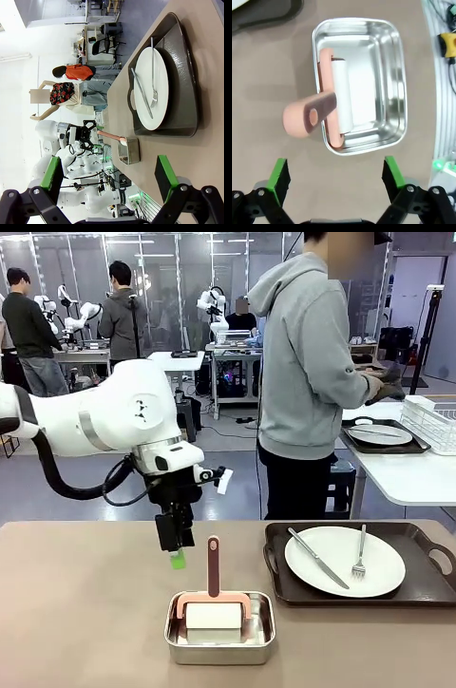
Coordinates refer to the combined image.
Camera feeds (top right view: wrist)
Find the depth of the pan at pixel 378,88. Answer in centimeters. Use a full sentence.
The range from the camera to the pan at pixel 378,88 is 28.6 centimeters.

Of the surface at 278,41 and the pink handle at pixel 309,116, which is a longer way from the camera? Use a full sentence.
Comparing how far the surface at 278,41 and the pink handle at pixel 309,116 are from the camera, the farther is the surface at 278,41.

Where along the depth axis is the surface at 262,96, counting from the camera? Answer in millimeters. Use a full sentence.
In this image, the depth of the surface at 262,96 is roughly 240 millimeters.

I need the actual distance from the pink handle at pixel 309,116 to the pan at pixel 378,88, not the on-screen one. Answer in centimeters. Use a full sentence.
From the pink handle at pixel 309,116 to the pan at pixel 378,88 it is 19.9 centimeters.

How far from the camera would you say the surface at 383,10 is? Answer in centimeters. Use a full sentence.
The surface at 383,10 has a depth from the camera of 26.8 centimeters.

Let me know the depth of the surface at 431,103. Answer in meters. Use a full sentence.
The distance between the lens and the surface at 431,103 is 0.323 meters.

